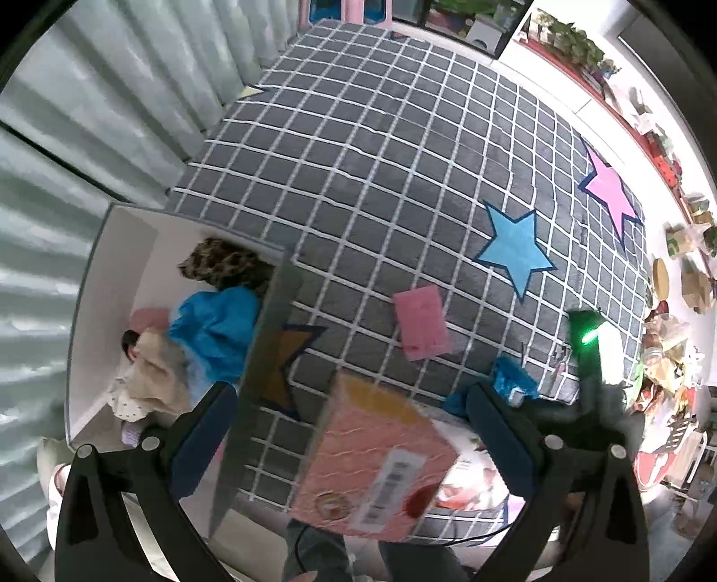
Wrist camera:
In this picture, how far from the camera is the point at [301, 82]? Tell me briefly.
Answer: I'd estimate 288 mm.
Depth to the point at [459, 201], please. Tell me briefly.
Answer: Close to 290 mm.
So how far is the point at [301, 82] from the point at [459, 201]? Tell me briefly.
Answer: My estimate is 274 mm.
